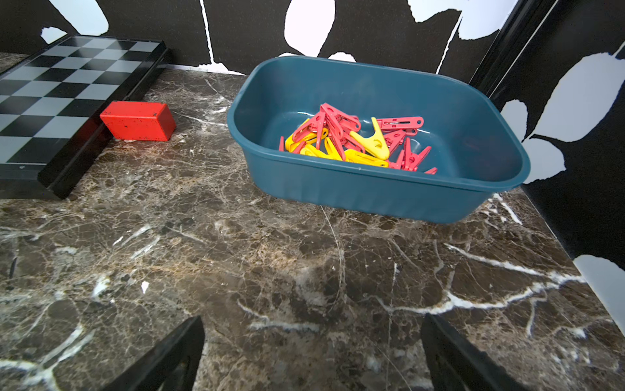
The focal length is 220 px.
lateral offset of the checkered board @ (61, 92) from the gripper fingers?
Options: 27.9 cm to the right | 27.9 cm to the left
27.9 cm to the left

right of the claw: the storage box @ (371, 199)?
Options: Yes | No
Yes

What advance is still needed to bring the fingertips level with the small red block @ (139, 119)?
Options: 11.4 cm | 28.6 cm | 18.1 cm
18.1 cm

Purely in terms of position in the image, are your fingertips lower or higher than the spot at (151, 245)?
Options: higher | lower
lower

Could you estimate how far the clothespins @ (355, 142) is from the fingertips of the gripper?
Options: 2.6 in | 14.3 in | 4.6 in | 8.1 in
8.1 in

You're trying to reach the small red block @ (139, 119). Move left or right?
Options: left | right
left

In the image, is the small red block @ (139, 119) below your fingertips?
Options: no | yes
no

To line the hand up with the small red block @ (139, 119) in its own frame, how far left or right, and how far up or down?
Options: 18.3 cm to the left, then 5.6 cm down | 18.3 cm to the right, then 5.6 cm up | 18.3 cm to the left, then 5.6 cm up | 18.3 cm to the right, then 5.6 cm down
18.3 cm to the left, then 5.6 cm up

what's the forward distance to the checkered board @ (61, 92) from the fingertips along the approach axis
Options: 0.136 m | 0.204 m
0.204 m

